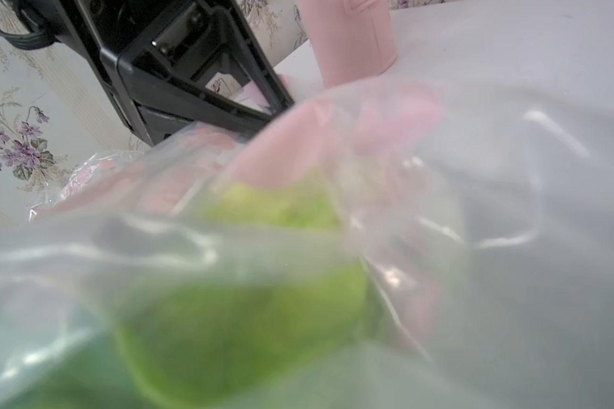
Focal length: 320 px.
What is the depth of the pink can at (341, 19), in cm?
32.4
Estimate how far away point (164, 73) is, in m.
0.15
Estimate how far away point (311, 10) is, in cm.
33.4
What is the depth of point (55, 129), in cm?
49.7
